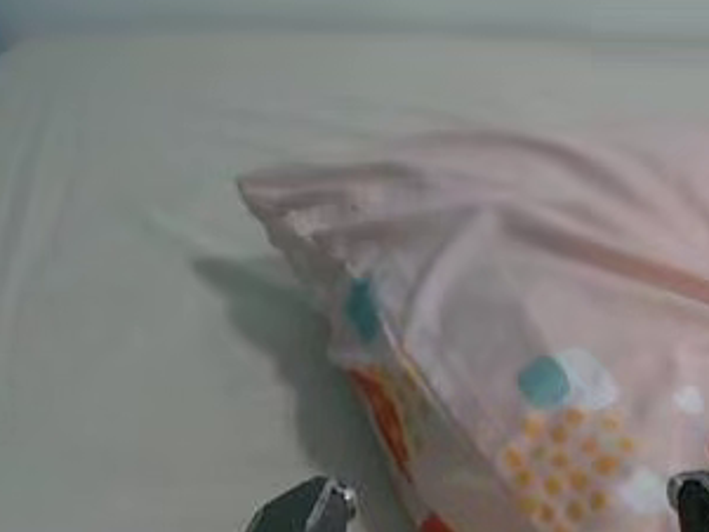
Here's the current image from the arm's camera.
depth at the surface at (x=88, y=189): 0.774 meters.
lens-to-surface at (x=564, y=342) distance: 0.399 meters.
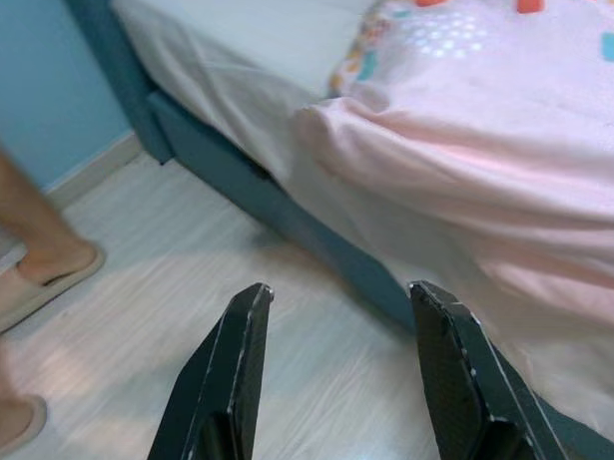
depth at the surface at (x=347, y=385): 0.706 meters.
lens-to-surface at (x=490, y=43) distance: 0.302 meters.
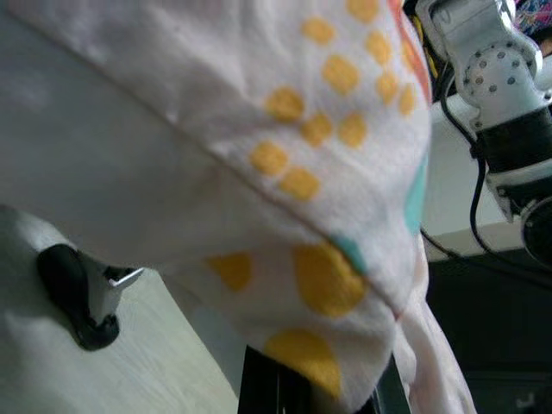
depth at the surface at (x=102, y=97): 0.069 meters.
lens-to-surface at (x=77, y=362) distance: 0.561 meters.
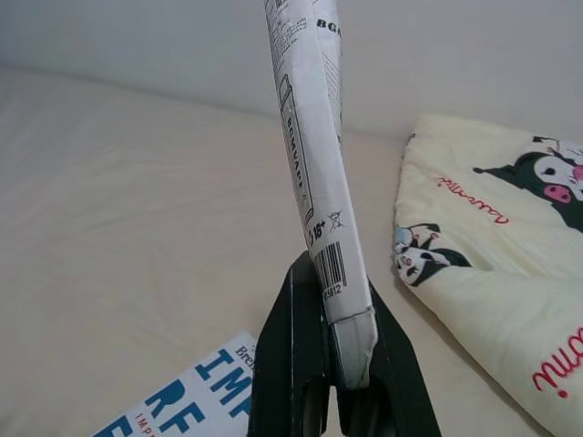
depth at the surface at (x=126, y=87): 1.019 meters.
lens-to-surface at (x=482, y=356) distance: 0.425 meters.
